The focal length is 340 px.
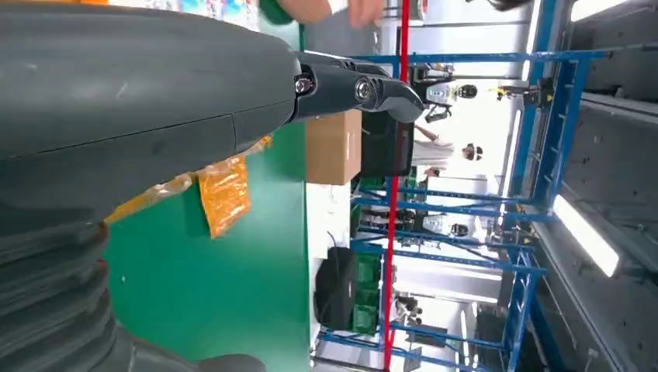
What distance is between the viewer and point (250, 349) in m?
0.796

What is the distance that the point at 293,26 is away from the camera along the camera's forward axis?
33.04 inches
